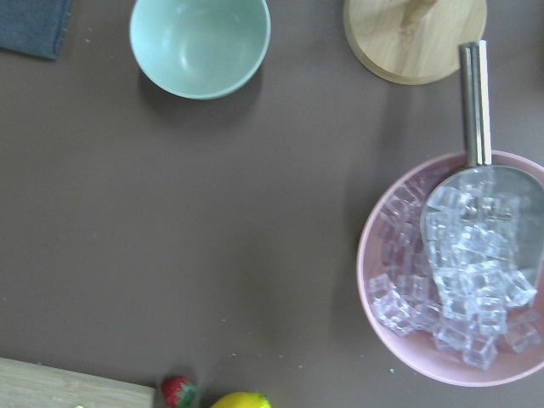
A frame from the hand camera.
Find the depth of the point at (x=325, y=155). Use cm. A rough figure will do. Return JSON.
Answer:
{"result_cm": 43}
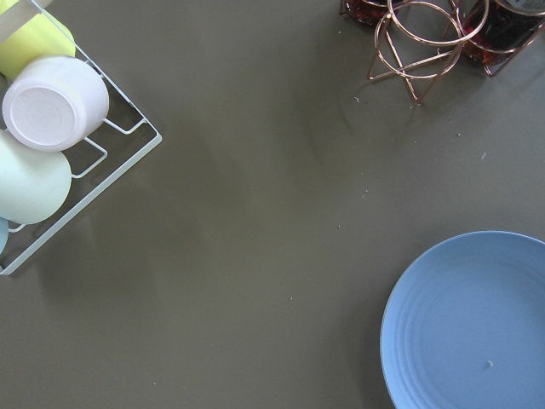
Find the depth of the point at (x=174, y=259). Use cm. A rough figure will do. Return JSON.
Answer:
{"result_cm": 43}
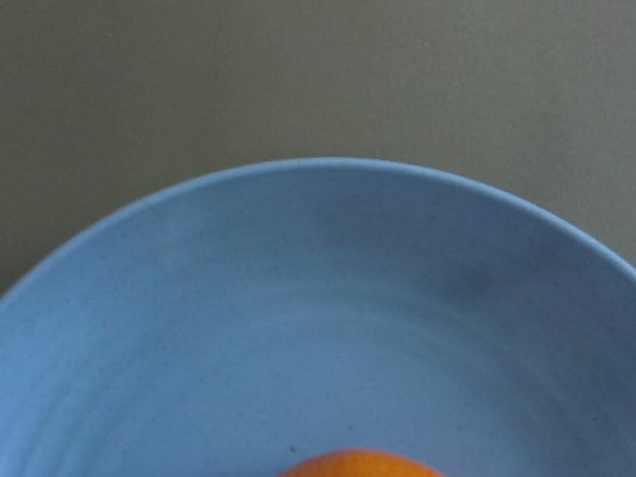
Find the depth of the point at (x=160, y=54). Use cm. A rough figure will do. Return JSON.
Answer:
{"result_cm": 20}
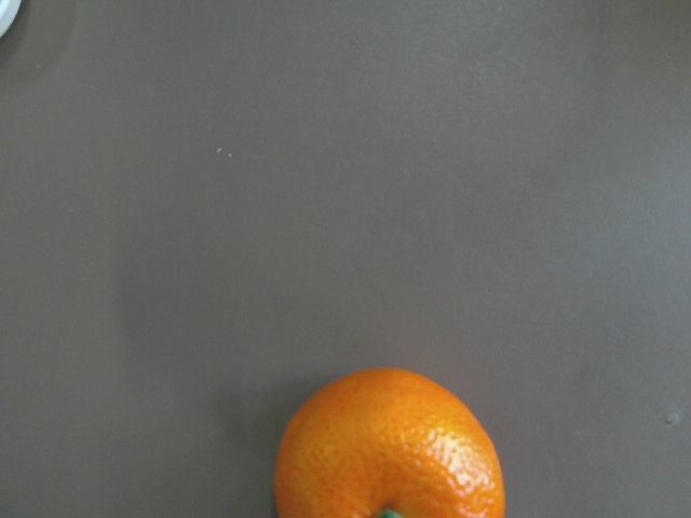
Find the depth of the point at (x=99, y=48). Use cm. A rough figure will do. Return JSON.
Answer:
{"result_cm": 21}
